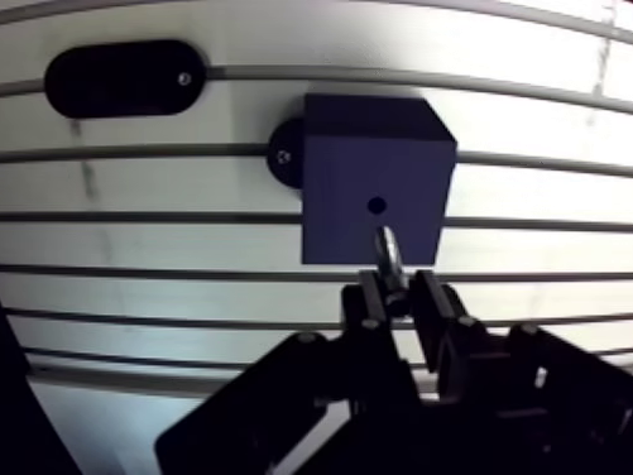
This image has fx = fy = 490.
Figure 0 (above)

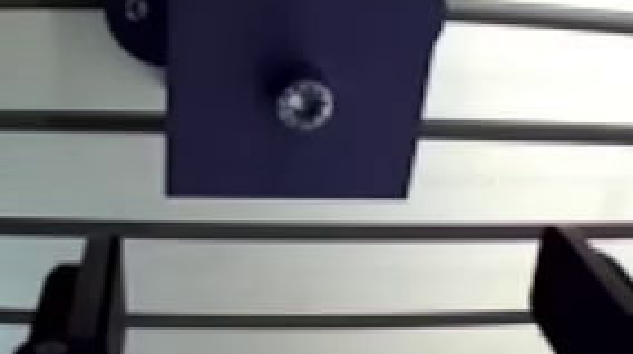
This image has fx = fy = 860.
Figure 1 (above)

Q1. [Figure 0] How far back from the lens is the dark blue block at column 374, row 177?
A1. Around 0.234 metres.

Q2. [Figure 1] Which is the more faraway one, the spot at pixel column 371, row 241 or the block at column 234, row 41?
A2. The farther one is the spot at pixel column 371, row 241.

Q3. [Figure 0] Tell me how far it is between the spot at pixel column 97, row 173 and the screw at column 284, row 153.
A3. About 0.130 metres, straight-line.

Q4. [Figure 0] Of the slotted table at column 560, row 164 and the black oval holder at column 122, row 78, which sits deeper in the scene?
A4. It's the slotted table.

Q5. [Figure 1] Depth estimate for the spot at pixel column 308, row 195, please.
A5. The camera is 0.258 metres from the spot at pixel column 308, row 195.

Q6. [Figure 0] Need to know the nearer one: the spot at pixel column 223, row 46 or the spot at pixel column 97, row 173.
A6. That's the spot at pixel column 223, row 46.

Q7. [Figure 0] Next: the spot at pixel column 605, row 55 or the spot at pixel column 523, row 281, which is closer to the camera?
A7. The spot at pixel column 605, row 55, I think.

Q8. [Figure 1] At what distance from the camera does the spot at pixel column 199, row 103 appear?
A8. Looks like 0.236 metres.

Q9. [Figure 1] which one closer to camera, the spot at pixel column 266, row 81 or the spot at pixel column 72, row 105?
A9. The spot at pixel column 266, row 81 is closer.

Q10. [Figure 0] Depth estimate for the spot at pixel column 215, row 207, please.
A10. 0.321 metres from the camera.

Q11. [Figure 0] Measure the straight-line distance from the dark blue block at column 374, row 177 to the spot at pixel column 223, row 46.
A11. My estimate is 0.119 metres.

